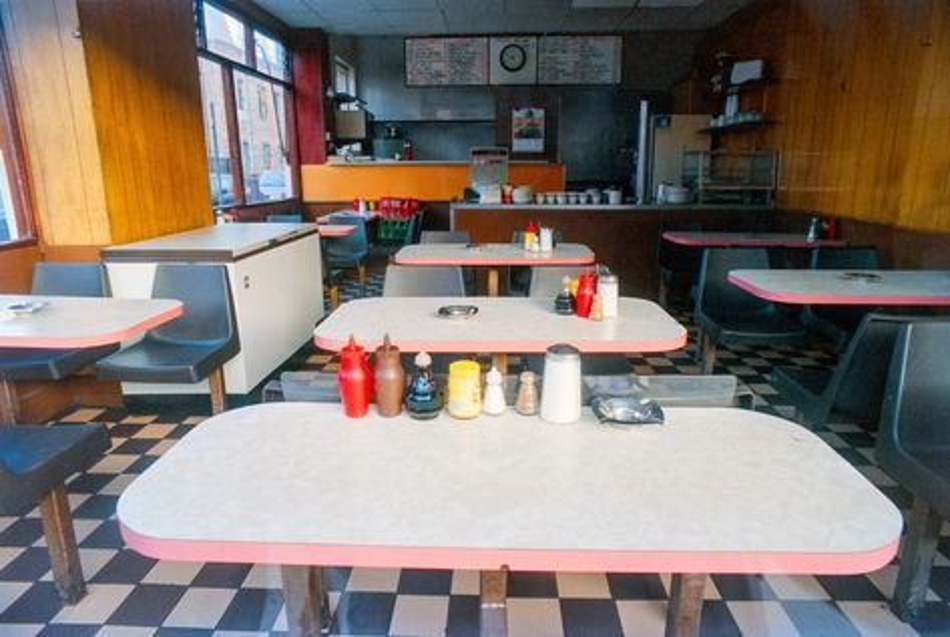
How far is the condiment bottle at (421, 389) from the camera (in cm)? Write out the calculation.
Opposite edges: (424, 352), (423, 419)
Real size ~ 16.2 cm
Size in the image = sqrt((424 - 423)**2 + (419 - 352)**2) = 67 px
Focal length ~ 630 px
Depth = focal length * real size / size in the image = 630 * 16.2 / 67 = 152.3 cm
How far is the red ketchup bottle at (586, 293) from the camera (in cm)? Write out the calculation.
Opposite edges: (589, 268), (582, 317)
Real size ~ 19.8 cm
Size in the image = sqrt((589 - 582)**2 + (317 - 268)**2) = 49 px
Depth = focal length * real size / size in the image = 630 * 19.8 / 49 = 254.6 cm
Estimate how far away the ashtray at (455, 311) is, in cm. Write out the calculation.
Opposite edges: (436, 312), (478, 312)
Real size ~ 17.0 cm
Size in the image = 478 - 436 = 42 px
Depth = focal length * real size / size in the image = 630 * 17.0 / 42 = 255.0 cm
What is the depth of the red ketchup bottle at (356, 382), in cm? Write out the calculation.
Opposite edges: (353, 337), (353, 418)
Real size ~ 19.4 cm
Size in the image = 418 - 337 = 81 px
Depth = focal length * real size / size in the image = 630 * 19.4 / 81 = 150.9 cm
